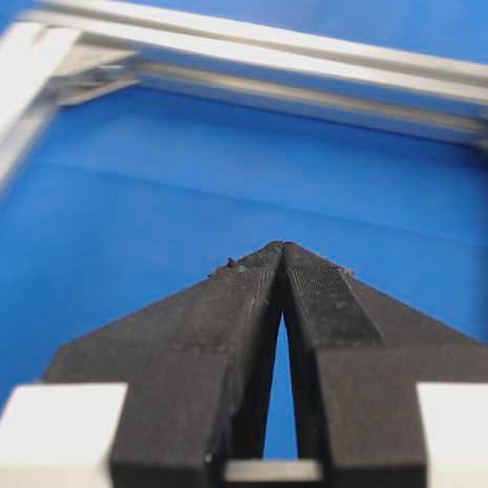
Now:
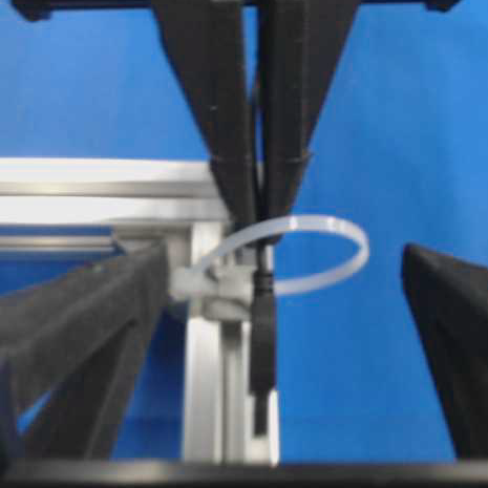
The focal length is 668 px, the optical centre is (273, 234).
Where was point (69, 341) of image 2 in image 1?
on the gripper
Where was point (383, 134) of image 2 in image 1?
out of view
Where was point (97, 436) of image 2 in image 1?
on the gripper
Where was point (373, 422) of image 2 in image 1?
out of view
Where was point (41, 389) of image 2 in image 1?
on the gripper
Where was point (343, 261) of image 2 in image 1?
out of view
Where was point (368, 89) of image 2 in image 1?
out of view
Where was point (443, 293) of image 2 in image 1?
on the gripper
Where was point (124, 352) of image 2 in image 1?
on the gripper
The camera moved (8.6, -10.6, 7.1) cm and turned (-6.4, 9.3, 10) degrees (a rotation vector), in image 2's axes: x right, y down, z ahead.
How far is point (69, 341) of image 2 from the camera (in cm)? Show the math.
Same point in image 1: it moves with the camera, so can't triangulate
Depth ≈ 9.8 cm
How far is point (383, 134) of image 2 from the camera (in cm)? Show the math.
Same point in image 1: out of view, so can't triangulate
Depth ≈ 31.8 cm
